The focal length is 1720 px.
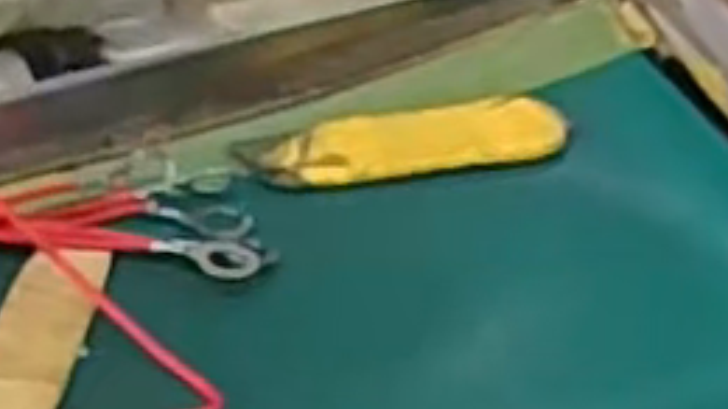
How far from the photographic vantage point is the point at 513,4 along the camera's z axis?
52.3cm

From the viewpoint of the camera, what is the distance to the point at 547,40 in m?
0.515

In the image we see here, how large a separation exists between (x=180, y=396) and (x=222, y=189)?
0.078 metres

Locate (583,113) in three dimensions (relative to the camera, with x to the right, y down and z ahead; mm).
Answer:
(63, -26, 501)

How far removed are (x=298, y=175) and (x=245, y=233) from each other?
0.092ft

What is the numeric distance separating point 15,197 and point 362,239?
91 mm

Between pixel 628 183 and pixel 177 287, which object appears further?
pixel 628 183

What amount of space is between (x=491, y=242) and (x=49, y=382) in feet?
0.415

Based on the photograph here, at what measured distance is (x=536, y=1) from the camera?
0.524 meters

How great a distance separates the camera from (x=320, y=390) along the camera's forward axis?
1.347ft

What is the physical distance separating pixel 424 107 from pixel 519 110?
0.089 feet

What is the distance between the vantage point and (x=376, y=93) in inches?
19.41

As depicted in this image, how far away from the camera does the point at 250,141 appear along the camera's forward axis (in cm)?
47.7

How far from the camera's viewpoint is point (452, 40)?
50.9cm

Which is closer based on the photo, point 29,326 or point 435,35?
point 29,326

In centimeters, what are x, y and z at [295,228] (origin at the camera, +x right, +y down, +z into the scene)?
(-1.8, 0.6, 45.4)

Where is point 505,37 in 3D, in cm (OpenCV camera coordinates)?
(4.2, -4.9, 51.3)

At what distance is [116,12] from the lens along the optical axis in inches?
24.03

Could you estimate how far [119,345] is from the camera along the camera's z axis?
0.412 m

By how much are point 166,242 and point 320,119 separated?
0.069 metres
